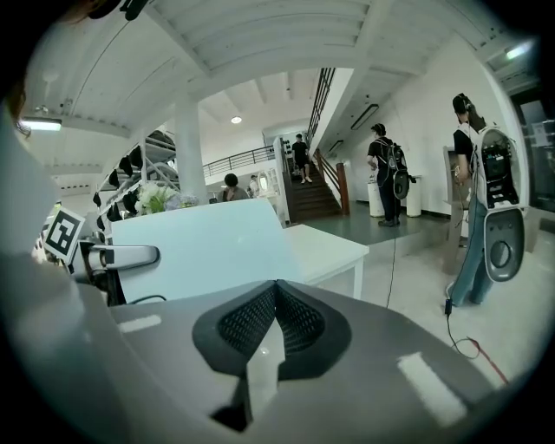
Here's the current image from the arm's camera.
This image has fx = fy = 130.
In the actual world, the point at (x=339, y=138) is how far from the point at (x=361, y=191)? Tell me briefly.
~2.02 metres
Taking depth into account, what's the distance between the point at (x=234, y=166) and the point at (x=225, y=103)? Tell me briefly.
Best guess: 3.42 metres.
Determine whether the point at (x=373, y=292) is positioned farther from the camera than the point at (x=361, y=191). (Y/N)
N
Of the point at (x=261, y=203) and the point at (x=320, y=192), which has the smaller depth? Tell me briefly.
The point at (x=261, y=203), I think.
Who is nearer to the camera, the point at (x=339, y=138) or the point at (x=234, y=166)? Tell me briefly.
The point at (x=339, y=138) is in front.
